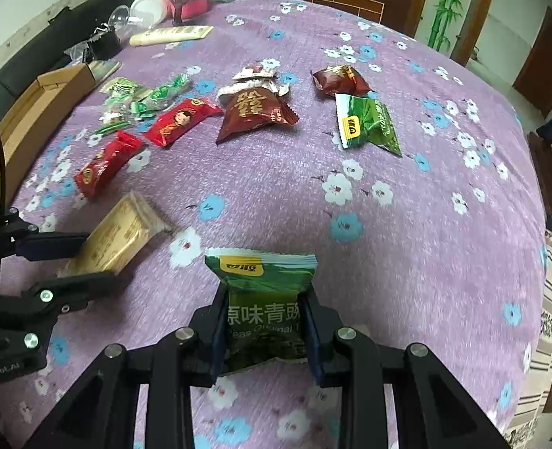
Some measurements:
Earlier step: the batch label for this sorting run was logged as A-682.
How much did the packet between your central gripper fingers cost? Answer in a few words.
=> Can't tell from the photo.
Out of the point at (x=179, y=284) and the green pea snack packet at (x=265, y=305), which one is the farther away?
=> point at (x=179, y=284)
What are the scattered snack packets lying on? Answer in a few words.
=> A purple floral tablecloth.
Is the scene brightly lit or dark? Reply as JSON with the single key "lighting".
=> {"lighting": "bright"}
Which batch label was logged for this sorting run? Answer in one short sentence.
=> The logged batch label was A-682.
